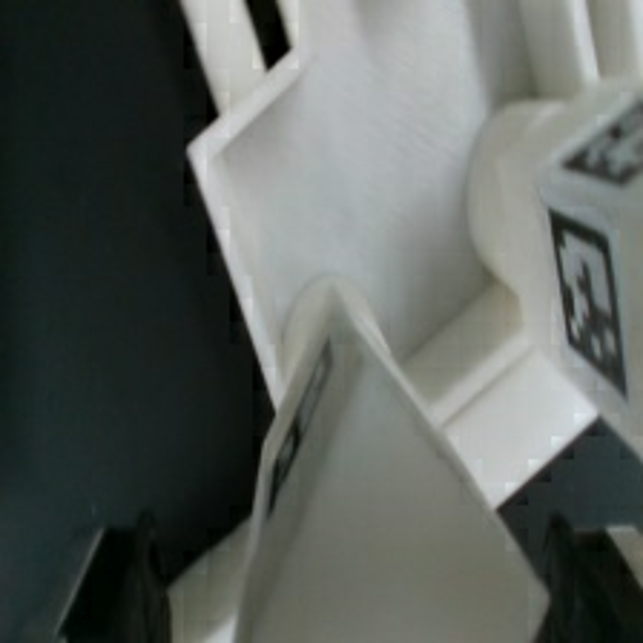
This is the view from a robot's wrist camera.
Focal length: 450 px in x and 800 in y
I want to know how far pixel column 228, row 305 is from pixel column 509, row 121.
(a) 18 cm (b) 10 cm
b
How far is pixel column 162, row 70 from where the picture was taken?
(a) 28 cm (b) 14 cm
b
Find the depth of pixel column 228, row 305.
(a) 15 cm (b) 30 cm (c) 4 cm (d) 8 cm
a
